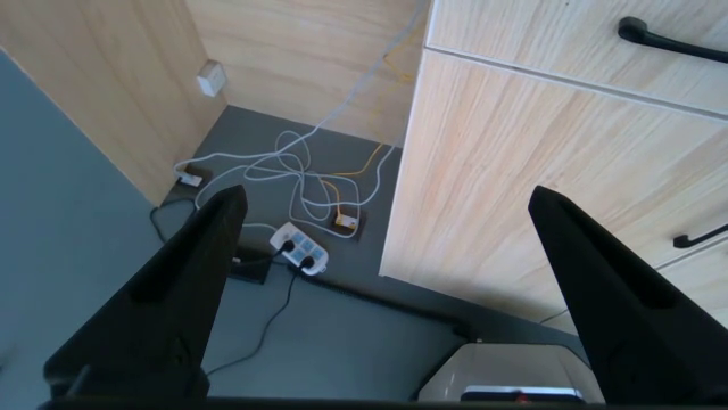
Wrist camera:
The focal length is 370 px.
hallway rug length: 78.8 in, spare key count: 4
I want to know how far the power strip at pixel [303, 246] is from point [478, 268]. A rough figure will do.
=> About 468 mm.
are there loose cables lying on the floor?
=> yes, there are
Estimate how far from the lens point [535, 318] is. A rough figure will do.
=> About 939 mm.
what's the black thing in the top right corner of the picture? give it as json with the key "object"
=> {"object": "drawer handle"}
Are the camera and the power strip at pixel [303, 246] less than 1800 mm apart? (yes/no)
=> Yes.
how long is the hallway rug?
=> 78.8 in
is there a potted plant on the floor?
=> no, there isn't
Compare point [423, 216] with point [158, 177]: which one is closer to the camera?
=> Point [423, 216].
